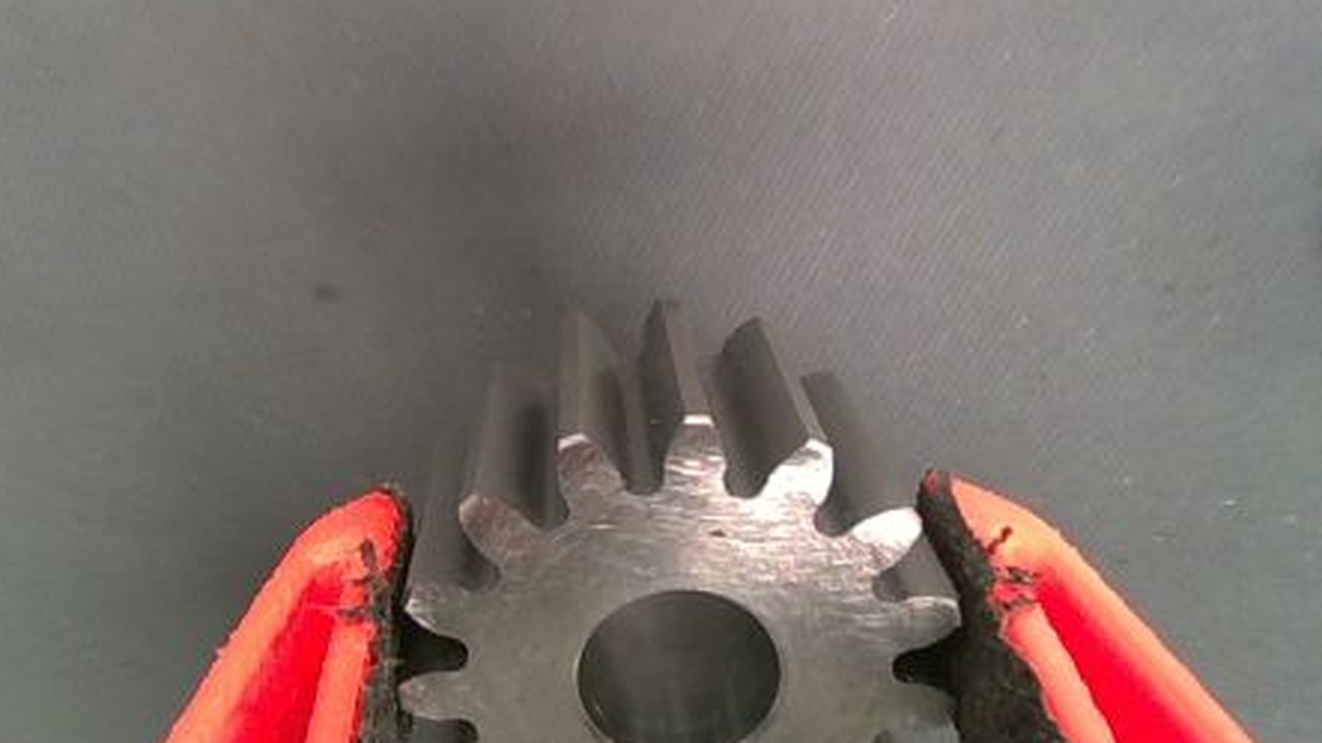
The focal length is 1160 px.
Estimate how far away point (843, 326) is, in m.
0.15
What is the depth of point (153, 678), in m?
0.16
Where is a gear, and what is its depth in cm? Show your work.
Pixel: (678, 568)
Endpoints: (410, 593), (956, 612)
Apparent size = √((956 - 410)² + (612 - 593)²) = 546 px
True size ≈ 3.8 cm
Depth = focal length × true size / apparent size = 1160 × 3.8 / 546 = 8.1 cm
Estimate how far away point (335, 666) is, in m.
0.07
